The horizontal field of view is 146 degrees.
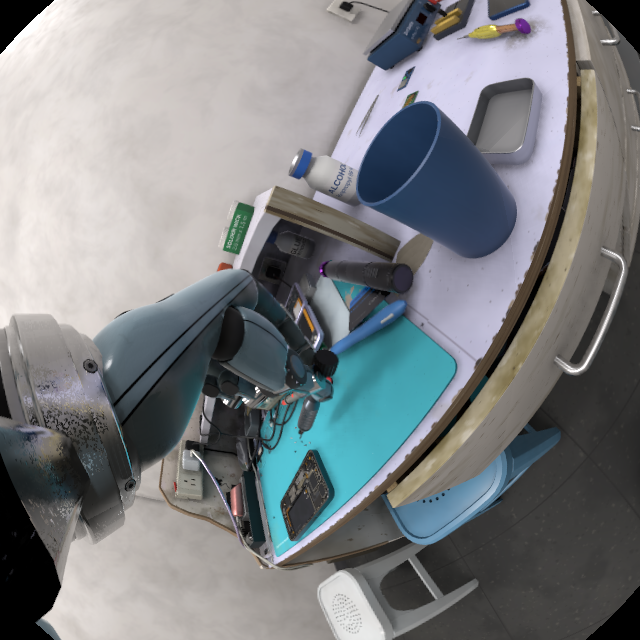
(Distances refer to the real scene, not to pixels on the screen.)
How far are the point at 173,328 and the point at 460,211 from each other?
13.7cm

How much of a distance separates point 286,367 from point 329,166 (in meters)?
0.269

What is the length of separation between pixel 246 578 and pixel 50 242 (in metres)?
1.684

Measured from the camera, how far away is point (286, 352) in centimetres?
12.6

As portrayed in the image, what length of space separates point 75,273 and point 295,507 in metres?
0.768

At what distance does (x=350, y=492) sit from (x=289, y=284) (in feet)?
1.425

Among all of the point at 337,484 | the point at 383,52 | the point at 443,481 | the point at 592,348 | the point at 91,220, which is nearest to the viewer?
the point at 592,348

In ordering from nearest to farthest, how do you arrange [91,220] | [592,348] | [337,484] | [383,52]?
[592,348], [337,484], [383,52], [91,220]

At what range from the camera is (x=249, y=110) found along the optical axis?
425 millimetres

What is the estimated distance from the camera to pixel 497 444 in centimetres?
19.0

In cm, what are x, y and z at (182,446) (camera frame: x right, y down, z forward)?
(-31.5, 29.0, 46.4)

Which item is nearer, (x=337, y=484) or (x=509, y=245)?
(x=509, y=245)

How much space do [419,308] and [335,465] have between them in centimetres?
17.7

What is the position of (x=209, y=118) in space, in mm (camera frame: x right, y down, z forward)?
(-256, -466, 407)

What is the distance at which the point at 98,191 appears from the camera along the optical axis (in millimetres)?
389

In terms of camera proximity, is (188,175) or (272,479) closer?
(272,479)

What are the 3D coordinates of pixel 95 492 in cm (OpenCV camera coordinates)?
(-4.5, 3.4, 2.6)

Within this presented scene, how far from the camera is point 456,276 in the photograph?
160mm

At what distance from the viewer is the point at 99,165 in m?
0.359

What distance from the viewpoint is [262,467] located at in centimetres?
43.2

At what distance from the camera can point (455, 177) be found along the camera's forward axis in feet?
0.303

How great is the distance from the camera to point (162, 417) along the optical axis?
2.09 inches

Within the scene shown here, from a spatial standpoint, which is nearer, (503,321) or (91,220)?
(503,321)
